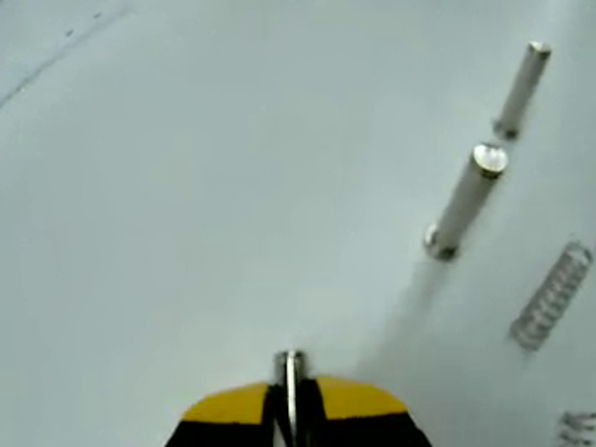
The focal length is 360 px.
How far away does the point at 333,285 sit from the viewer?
0.142 meters

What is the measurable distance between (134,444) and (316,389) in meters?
0.080

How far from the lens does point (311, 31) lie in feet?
0.758

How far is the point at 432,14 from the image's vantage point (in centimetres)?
24.0

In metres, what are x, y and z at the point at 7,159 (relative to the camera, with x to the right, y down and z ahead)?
(-0.209, -0.045, 0.198)

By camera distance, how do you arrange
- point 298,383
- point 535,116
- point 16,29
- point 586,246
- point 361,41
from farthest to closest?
point 16,29
point 361,41
point 535,116
point 586,246
point 298,383

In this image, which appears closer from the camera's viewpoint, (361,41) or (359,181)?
(359,181)

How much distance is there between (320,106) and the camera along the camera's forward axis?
191 mm

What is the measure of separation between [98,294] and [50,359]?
0.041m

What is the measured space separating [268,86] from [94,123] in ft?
0.380

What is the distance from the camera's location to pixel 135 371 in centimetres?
12.8

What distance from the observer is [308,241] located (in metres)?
0.152

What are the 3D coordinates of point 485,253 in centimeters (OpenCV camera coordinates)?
(8.2, 1.3, 14.3)

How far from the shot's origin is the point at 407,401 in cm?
11.7

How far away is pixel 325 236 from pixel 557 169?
13.6 cm

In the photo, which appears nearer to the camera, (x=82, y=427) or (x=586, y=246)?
(x=82, y=427)

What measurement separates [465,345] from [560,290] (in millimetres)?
49

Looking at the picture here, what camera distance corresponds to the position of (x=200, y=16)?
0.259 m

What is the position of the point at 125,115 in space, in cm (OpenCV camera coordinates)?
(-10.8, -6.8, 20.3)

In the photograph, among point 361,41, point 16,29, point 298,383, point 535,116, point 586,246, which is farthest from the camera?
point 16,29

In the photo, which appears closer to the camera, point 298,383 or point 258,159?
point 298,383

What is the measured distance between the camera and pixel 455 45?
0.217 metres

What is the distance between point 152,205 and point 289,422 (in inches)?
4.63
